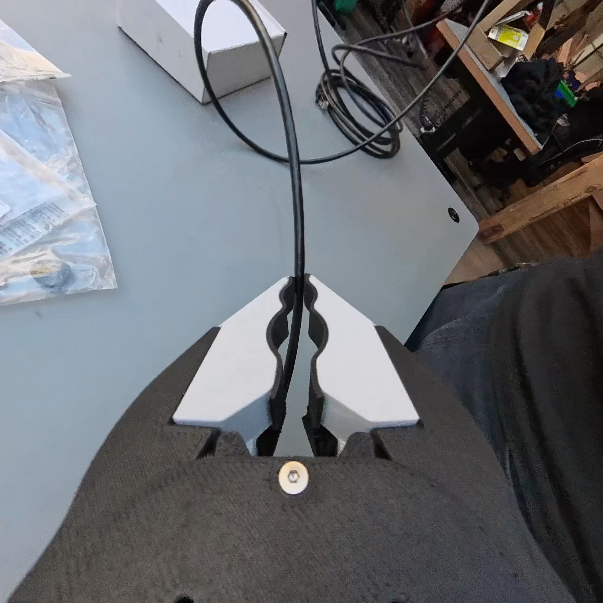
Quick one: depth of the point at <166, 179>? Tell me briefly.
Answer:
I'd estimate 239 millimetres.
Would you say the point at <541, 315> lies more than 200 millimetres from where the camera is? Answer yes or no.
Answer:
yes
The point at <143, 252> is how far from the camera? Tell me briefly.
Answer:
Maybe 207 millimetres.
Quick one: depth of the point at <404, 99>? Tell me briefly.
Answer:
It's 2633 millimetres away.
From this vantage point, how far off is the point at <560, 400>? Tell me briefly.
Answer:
199 millimetres from the camera.
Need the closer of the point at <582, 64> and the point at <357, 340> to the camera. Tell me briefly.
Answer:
Closer: the point at <357, 340>
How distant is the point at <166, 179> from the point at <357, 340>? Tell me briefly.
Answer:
About 247 millimetres apart.
